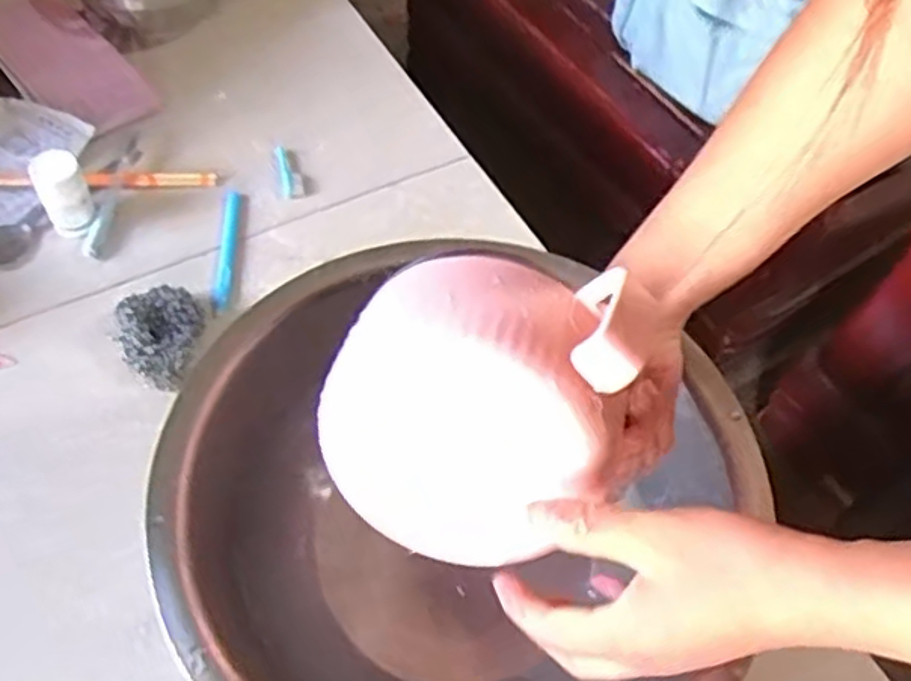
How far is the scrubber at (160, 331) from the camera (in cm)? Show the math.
Opposite edges: (161, 285), (161, 390)
Real size ≈ 7.4 cm
Size in the image = 390 - 285 = 105 px
Focal length ≈ 840 px
Distance from the camera = focal length * real size / size in the image = 840 * 7.4 / 105 = 59.2 cm
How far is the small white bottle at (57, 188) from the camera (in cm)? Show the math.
Opposite edges: (44, 151), (83, 235)
Real size ≈ 7.0 cm
Size in the image = sqrt((83 - 44)^2 + (235 - 151)^2) = 93 px
Distance from the camera = focal length * real size / size in the image = 840 * 7.0 / 93 = 63.2 cm
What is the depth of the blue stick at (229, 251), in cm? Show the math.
Opposite edges: (236, 191), (219, 312)
Real size ≈ 9.5 cm
Size in the image = sqrt((236 - 219)^2 + (312 - 191)^2) = 122 px
Distance from the camera = focal length * real size / size in the image = 840 * 9.5 / 122 = 65.4 cm
